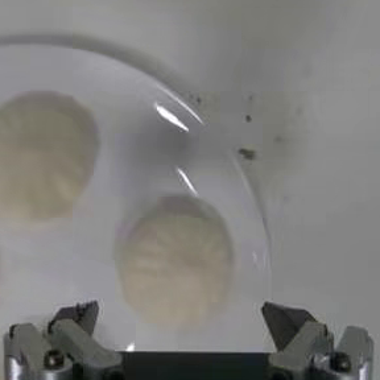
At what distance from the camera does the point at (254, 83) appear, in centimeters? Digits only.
36.1

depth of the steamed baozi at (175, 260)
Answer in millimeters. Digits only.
319

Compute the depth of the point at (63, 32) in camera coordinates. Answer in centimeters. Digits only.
31.7

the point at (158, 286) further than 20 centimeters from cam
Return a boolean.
True

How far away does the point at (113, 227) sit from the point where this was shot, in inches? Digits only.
12.1

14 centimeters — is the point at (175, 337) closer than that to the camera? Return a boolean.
False

